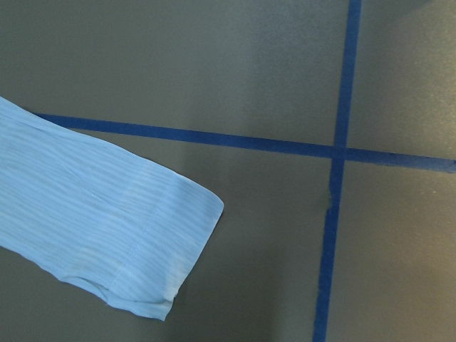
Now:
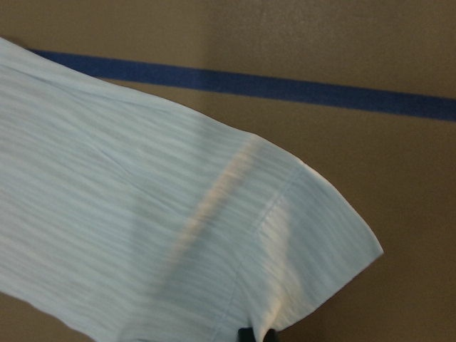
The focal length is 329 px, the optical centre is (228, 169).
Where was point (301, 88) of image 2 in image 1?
[178, 135]
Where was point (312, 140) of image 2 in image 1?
[183, 164]
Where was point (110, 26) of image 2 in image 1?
[78, 101]
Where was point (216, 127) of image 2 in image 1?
[131, 156]
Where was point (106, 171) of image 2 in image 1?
[70, 180]
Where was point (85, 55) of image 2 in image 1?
[63, 117]
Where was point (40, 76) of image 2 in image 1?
[38, 127]
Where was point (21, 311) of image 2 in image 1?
[15, 263]
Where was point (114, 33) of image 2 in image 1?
[80, 105]
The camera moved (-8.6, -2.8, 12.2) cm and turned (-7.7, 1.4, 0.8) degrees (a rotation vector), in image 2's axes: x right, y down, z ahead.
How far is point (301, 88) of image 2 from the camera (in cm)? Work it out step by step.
Same point in image 1: (178, 135)
Lens distortion: small
With the camera's turn undone = (178, 135) rotated by (7.7, -1.4, -0.8) degrees = (168, 90)
Parallax in x = 168 − 301 = -133 px
Pixels from centre = 168 − 228 = -60 px
Depth = (focal length × move right − pixels from centre × move ahead) ÷ parallax = (329 × (-8.6) − (-60) × 12.2) ÷ (-133) = (-2829.4 − (-732)) ÷ (-133) = -2097.4 ÷ (-133) = 15.8 cm
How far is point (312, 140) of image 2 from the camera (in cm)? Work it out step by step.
Same point in image 1: (183, 164)
Lens distortion: small
With the camera's turn undone = (183, 164) rotated by (7.7, -1.4, -0.8) degrees = (174, 120)
Parallax in x = 174 − 312 = -138 px
Pixels from centre = 174 − 228 = -54 px
Depth = (focal length × move right − pixels from centre × move ahead) ÷ parallax = (329 × (-8.6) − (-54) × 12.2) ÷ (-138) = (-2829.4 − (-658.8)) ÷ (-138) = -2170.6 ÷ (-138) = 15.7 cm
